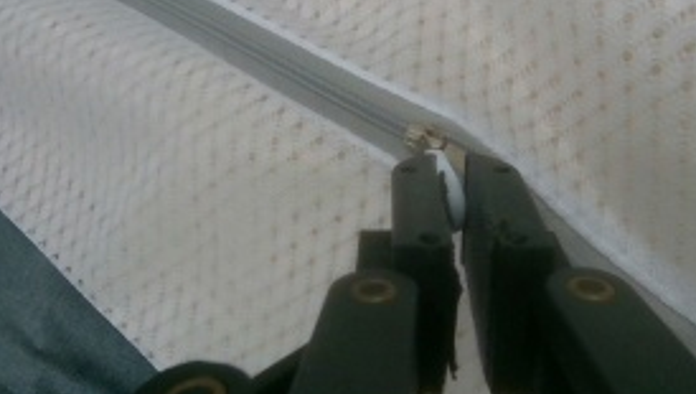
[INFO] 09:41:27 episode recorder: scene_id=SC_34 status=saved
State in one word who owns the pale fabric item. Unknown
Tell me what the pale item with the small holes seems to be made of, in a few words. Mesh-like fabric
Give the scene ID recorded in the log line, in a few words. SC_34
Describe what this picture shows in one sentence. A dark two-fingered gripper is holding the pull of a zipper that runs across pale, perforated fabric, with a dark blue-grey surface at the lower left.
How far away from the viewer does point (x=6, y=341) sit in cm? 27.1 cm
